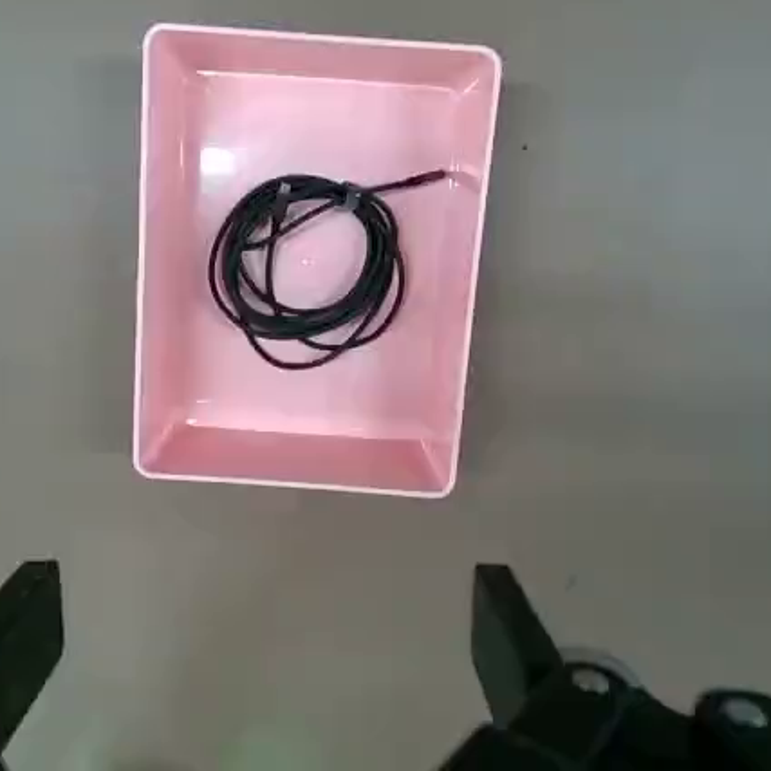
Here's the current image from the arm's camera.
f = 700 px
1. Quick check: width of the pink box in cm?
It measures about 24.3 cm.
